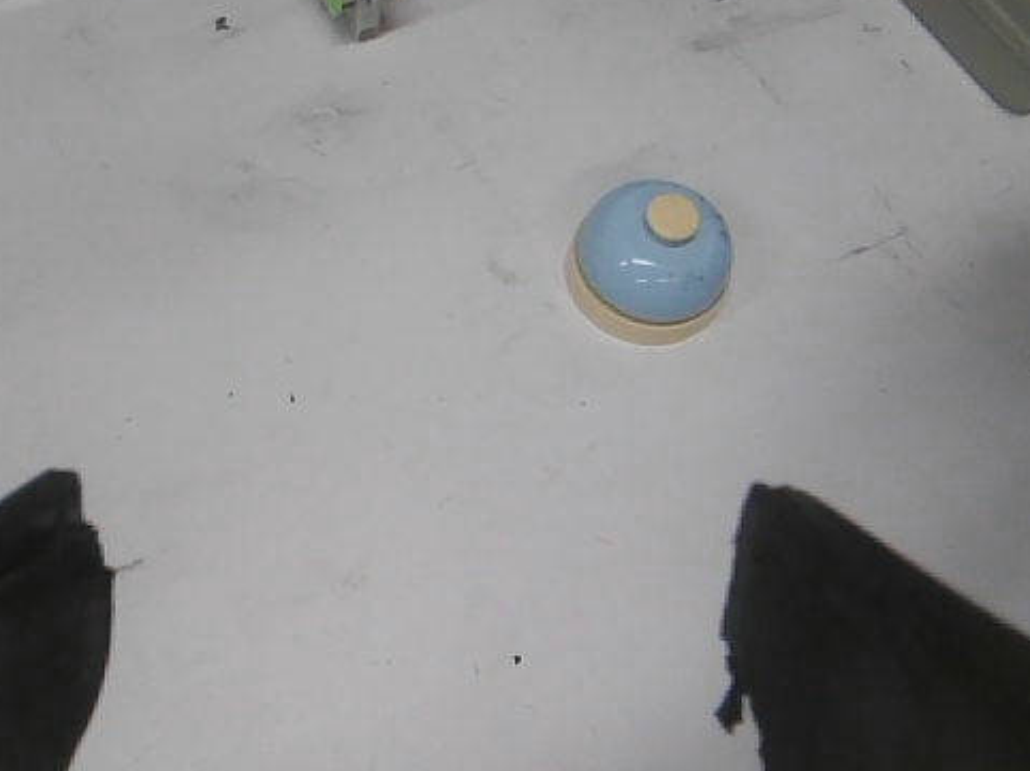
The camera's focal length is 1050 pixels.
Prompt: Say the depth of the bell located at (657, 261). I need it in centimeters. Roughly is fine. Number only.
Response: 38

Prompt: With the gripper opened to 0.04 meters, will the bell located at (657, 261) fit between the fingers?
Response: Nope

